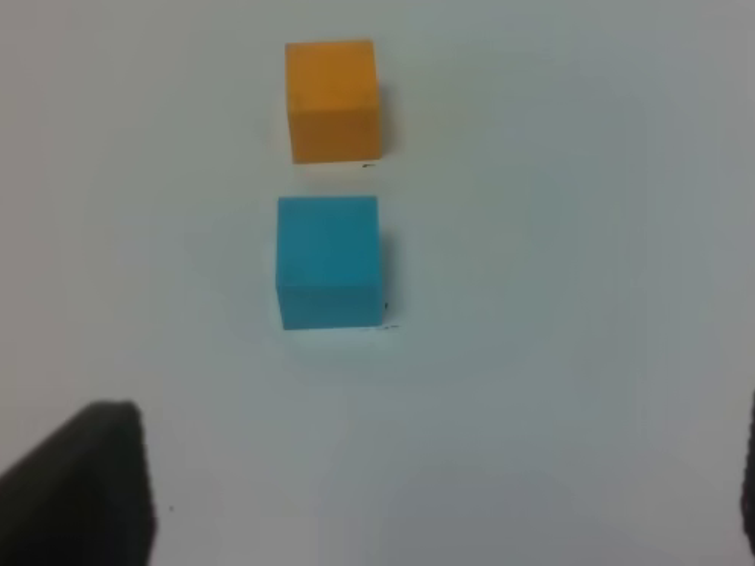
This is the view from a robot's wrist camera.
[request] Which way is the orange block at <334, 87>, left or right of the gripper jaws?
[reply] left
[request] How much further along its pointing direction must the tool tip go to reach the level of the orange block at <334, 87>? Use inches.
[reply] 11.9 inches
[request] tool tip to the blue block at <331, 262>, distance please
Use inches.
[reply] 9.5 inches
